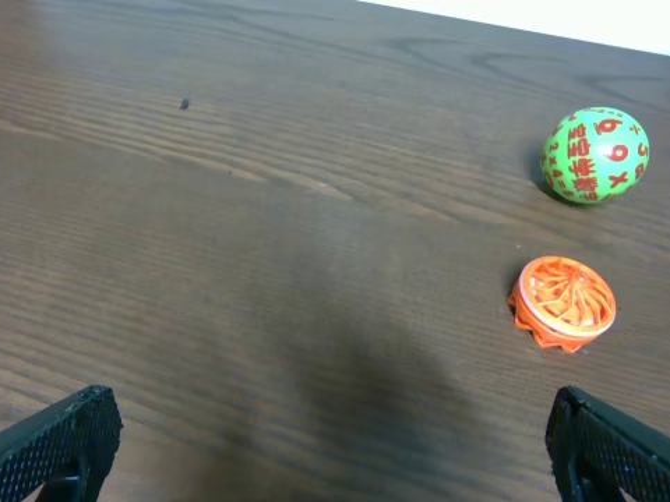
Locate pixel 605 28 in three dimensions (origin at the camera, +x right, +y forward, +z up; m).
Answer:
(0.312, 0.525, 0.257)

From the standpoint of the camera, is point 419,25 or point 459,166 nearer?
point 459,166

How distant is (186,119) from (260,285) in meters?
0.174

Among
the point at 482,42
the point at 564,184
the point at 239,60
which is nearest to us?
the point at 564,184

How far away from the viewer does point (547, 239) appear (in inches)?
12.21

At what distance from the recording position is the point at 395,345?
9.62 inches

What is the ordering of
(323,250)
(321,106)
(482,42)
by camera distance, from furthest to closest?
1. (482,42)
2. (321,106)
3. (323,250)

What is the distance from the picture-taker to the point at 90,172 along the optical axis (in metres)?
0.307

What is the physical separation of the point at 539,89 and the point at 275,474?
0.422 metres

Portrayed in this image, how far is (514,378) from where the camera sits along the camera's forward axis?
23.9 centimetres

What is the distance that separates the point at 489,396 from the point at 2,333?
25.0 cm

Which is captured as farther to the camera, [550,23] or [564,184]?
[550,23]

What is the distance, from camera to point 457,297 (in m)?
0.270

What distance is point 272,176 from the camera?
32.4cm

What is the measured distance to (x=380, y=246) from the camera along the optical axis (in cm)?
29.0

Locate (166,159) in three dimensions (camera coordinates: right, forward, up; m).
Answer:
(-0.121, 0.324, 0.066)

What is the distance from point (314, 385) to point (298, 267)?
0.076 meters

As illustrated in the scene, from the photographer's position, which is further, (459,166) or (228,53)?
(228,53)

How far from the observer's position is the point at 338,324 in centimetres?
24.9

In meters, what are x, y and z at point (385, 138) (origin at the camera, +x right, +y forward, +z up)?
(0.041, 0.366, 0.090)

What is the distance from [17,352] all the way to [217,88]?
26.2cm

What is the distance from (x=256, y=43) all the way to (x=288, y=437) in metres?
0.384

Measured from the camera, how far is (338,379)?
8.98 inches
